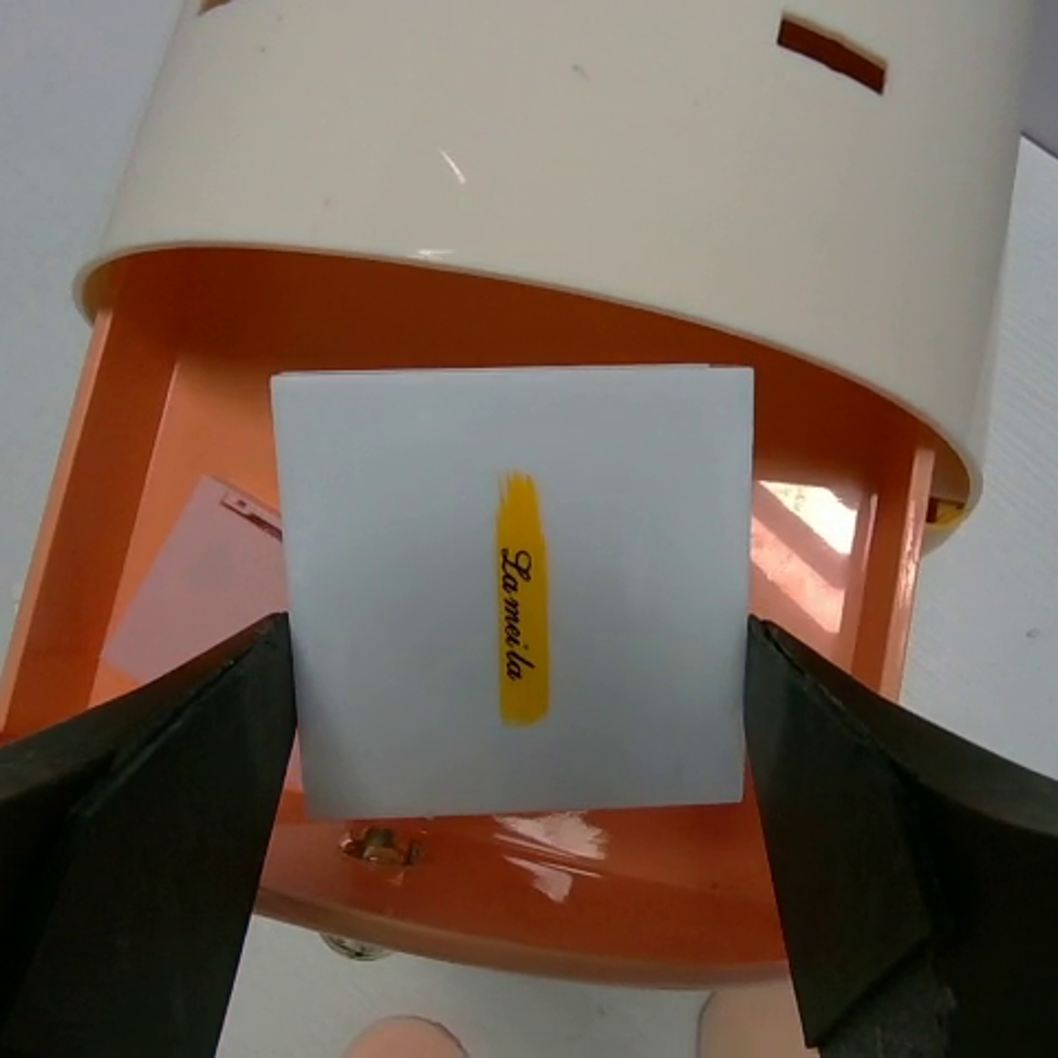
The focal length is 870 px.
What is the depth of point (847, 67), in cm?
15.1
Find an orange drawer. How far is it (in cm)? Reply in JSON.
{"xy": [120, 508], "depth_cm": 21.3}
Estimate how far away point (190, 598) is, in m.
0.205
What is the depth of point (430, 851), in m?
0.177
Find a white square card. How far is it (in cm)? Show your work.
Location: (519, 463)
Edge pixels: (288, 596), (745, 588)
Size in the image = √((745 - 288)² + (596 - 588)²) = 457 px
True size ≈ 7.3 cm
Depth = focal length × true size / size in the image = 870 × 7.3 / 457 = 13.9 cm
